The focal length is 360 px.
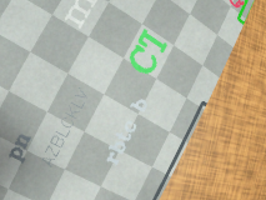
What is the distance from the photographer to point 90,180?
0.24 meters

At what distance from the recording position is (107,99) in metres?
0.24

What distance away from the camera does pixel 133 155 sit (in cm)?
25.1

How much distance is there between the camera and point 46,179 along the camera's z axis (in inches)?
9.03
